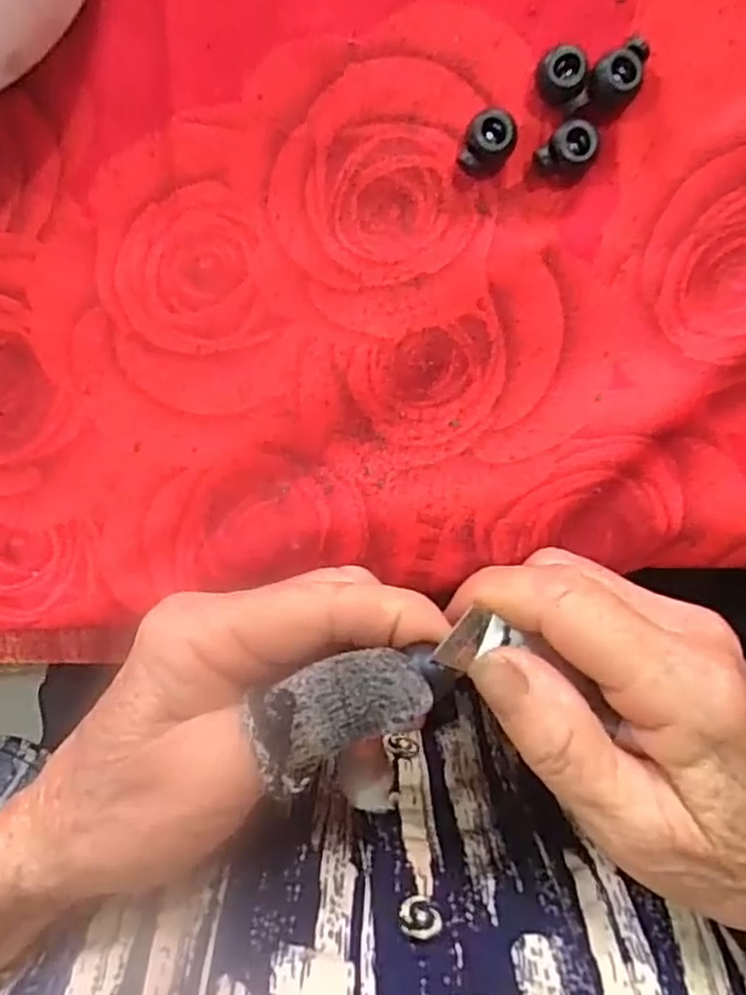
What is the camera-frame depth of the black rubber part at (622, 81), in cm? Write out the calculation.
Edges: (627, 41), (611, 113)
Physical size across the view ≈ 2.2 cm
Apparent size = sqrt((627 - 611)^2 + (113 - 41)^2) = 74 px
Focal length ≈ 690 px
Depth = focal length * physical size / apparent size = 690 * 2.2 / 74 = 20.5 cm
